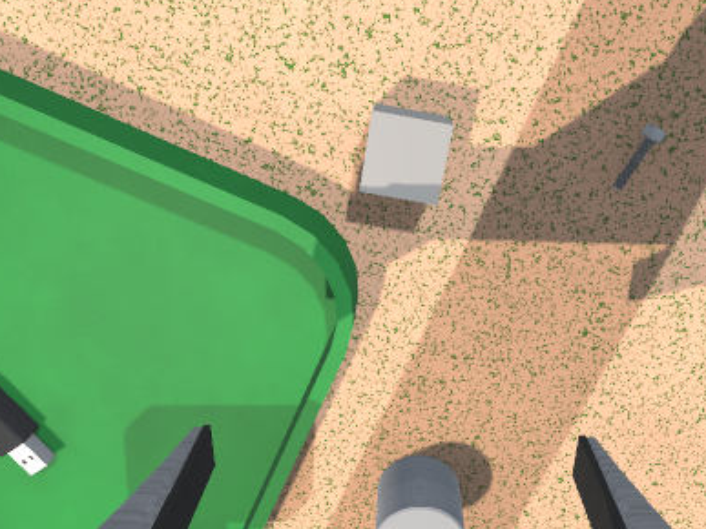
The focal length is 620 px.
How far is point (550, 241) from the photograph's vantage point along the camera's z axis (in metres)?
0.200

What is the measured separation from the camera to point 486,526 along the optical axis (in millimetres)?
240

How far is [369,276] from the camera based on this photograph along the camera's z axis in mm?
209

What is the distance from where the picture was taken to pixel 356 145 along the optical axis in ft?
0.640

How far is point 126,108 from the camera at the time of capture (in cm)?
19.7

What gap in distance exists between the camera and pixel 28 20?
0.628 ft

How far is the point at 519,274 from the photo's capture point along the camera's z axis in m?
0.204
